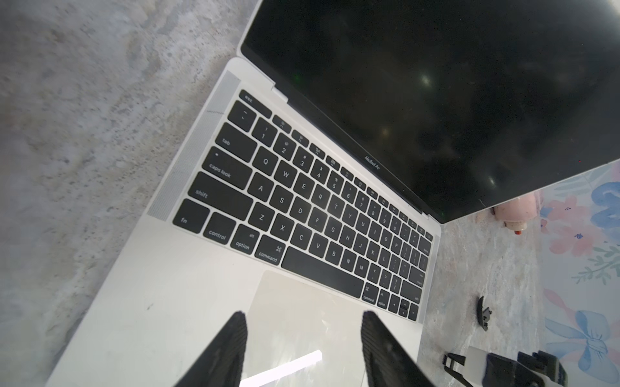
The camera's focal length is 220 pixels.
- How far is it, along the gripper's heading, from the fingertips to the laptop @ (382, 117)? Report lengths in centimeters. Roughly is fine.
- 13 centimeters.
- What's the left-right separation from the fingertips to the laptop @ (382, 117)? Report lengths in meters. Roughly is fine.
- Right 0.06 meters.
